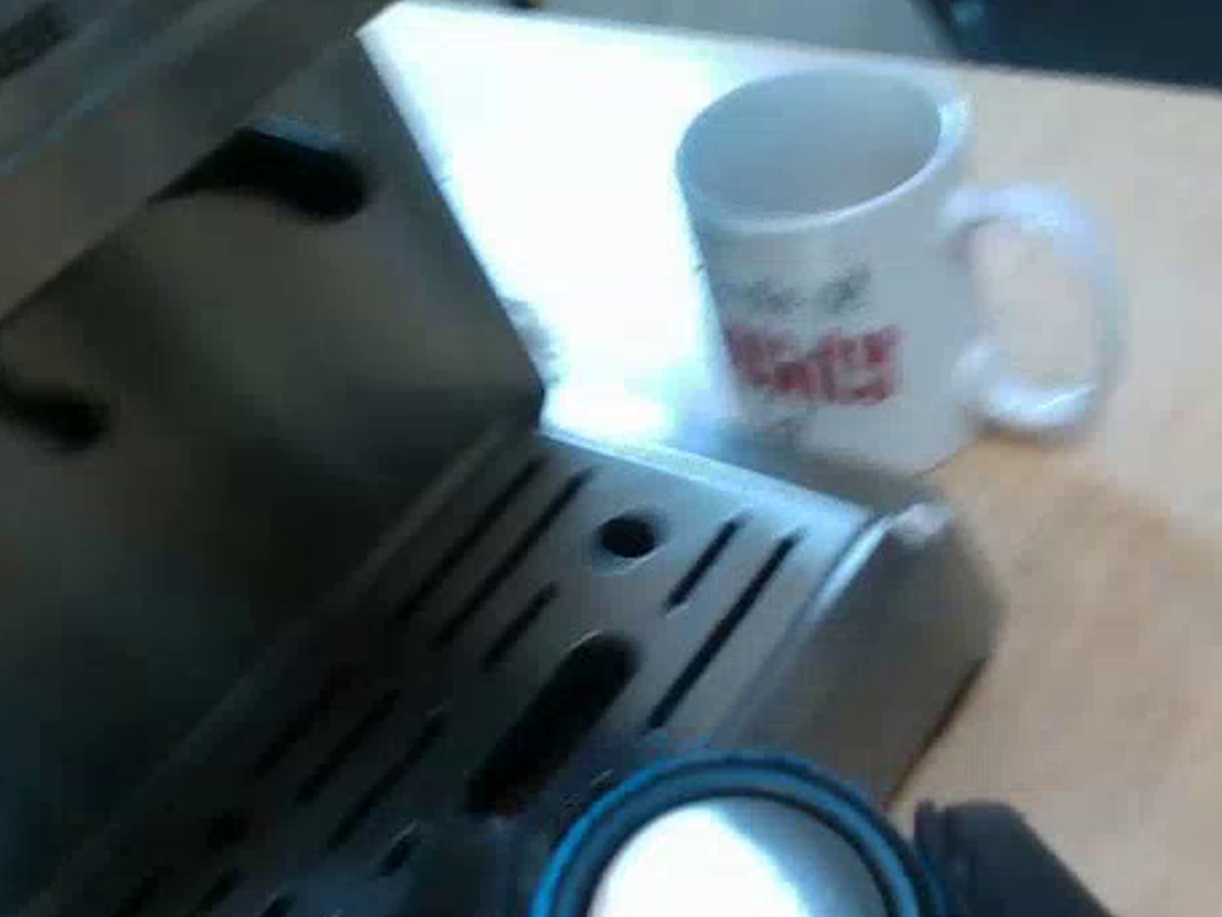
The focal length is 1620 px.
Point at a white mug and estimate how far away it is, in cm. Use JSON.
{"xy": [783, 226], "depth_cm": 41.1}
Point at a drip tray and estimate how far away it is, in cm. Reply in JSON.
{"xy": [598, 607], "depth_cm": 38.1}
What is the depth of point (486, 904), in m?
0.100
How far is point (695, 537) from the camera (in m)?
0.390
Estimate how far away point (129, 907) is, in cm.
34.9
